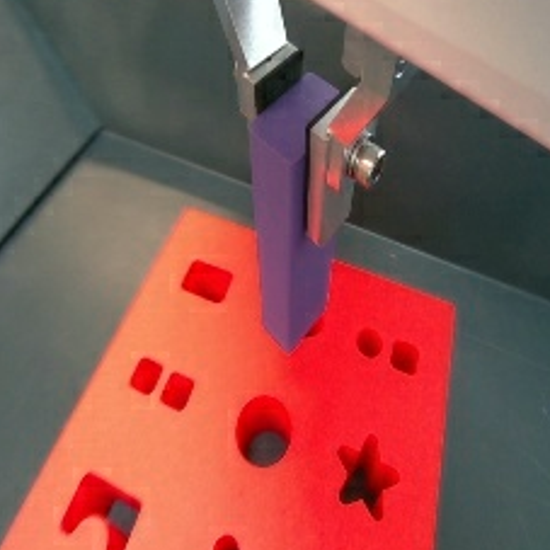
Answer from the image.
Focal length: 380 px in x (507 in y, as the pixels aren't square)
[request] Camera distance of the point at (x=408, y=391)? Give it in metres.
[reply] The point at (x=408, y=391) sits 0.25 metres from the camera.
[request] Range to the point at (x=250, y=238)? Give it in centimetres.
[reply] From the viewpoint of this photo, the point at (x=250, y=238) is 32 centimetres away.
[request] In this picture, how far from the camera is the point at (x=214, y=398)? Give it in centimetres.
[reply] In this image, the depth of the point at (x=214, y=398) is roughly 25 centimetres.
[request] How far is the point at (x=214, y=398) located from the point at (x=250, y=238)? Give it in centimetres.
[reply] The Euclidean distance from the point at (x=214, y=398) to the point at (x=250, y=238) measures 11 centimetres.
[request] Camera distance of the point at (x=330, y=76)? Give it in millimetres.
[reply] The point at (x=330, y=76) has a depth from the camera of 335 millimetres.
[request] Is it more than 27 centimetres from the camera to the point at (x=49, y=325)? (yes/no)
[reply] Yes.
